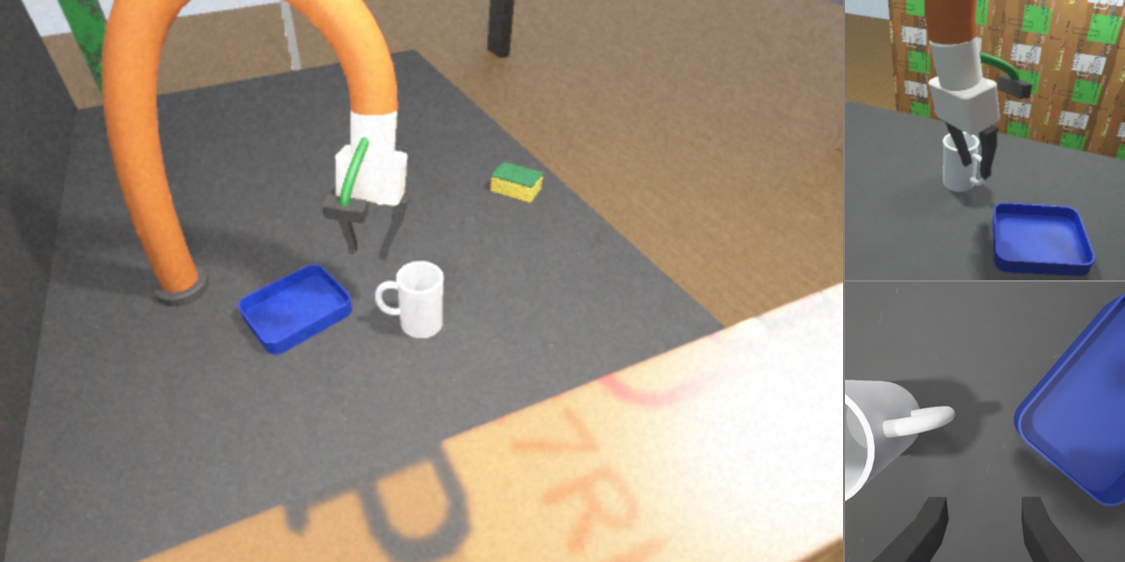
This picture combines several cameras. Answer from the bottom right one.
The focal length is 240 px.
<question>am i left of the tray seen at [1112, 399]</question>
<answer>Yes</answer>
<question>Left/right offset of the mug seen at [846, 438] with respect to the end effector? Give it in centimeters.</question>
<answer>Left 12.3 centimeters</answer>
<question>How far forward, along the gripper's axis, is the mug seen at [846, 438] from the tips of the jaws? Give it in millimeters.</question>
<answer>81 millimeters</answer>
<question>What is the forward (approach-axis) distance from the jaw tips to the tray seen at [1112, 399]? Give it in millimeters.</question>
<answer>116 millimeters</answer>
